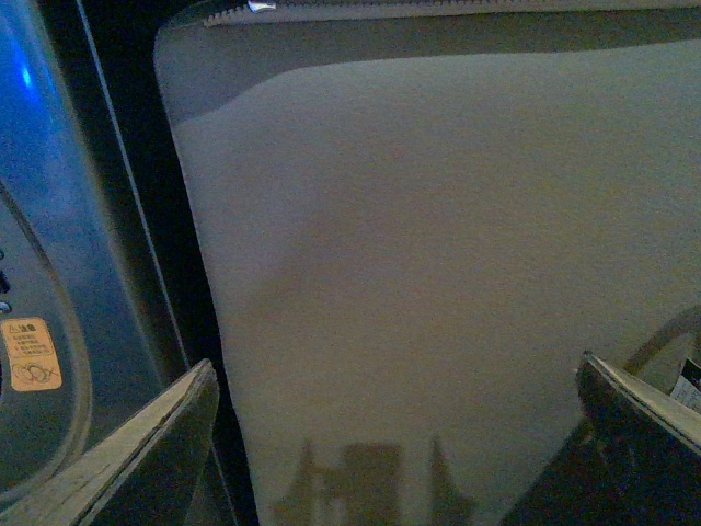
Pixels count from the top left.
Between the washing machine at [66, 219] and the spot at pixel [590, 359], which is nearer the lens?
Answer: the spot at pixel [590, 359]
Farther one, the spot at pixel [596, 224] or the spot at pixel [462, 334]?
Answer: the spot at pixel [462, 334]
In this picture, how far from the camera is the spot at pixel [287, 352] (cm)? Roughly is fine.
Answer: 28cm
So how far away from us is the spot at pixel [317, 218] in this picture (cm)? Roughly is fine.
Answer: 24cm
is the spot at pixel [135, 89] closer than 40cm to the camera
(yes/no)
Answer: yes
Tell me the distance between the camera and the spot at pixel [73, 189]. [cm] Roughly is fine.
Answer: 21cm
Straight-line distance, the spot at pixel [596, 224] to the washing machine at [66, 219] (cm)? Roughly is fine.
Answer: 28cm
